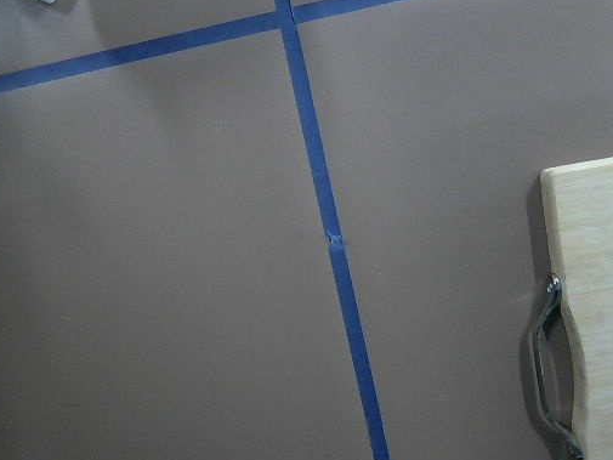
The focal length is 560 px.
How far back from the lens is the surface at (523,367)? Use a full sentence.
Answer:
The distance between the lens and the surface at (523,367) is 13.7in.
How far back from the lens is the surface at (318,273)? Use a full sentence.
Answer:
The distance between the lens and the surface at (318,273) is 13.6in.
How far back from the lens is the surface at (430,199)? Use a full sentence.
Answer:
The distance between the lens and the surface at (430,199) is 13.3in.
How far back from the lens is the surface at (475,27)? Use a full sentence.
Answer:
The distance between the lens and the surface at (475,27) is 12.7in.
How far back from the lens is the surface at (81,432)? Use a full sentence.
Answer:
The distance between the lens and the surface at (81,432) is 14.5in.
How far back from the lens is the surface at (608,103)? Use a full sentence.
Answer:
The distance between the lens and the surface at (608,103) is 12.8in.
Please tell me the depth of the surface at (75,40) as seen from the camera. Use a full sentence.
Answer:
The surface at (75,40) appears at a camera distance of 13.1in.
